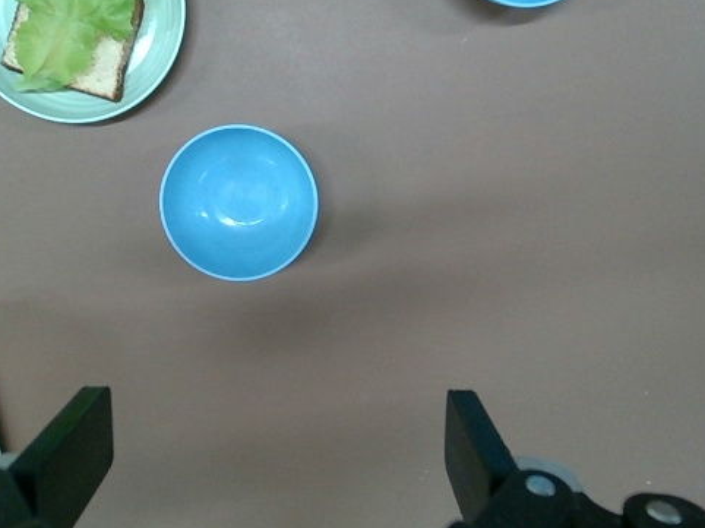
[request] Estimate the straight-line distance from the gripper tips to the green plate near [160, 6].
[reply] 426 mm
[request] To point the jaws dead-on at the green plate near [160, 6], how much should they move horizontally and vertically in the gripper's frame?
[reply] 130 mm left, 193 mm up
